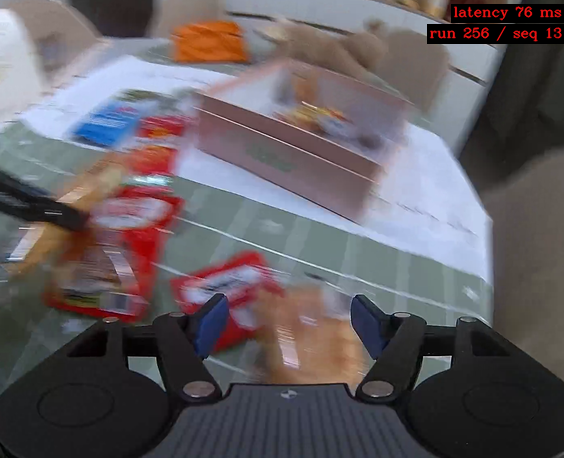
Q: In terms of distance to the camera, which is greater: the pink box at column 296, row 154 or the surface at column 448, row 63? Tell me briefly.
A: The surface at column 448, row 63.
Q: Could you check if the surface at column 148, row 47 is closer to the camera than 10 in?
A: No
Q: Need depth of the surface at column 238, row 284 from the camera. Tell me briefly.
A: Depth: 8.5 in.
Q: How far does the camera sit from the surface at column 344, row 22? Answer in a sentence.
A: The surface at column 344, row 22 sits about 42.5 in away.
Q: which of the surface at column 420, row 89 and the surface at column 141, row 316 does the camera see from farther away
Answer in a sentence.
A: My answer is the surface at column 420, row 89.
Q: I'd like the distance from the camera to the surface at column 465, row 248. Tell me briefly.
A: Approximately 11.1 in.
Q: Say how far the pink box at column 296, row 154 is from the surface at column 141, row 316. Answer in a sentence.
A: I'd say 7.4 in.
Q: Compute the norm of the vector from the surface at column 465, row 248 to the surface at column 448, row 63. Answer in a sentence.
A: I get 28.3 in.
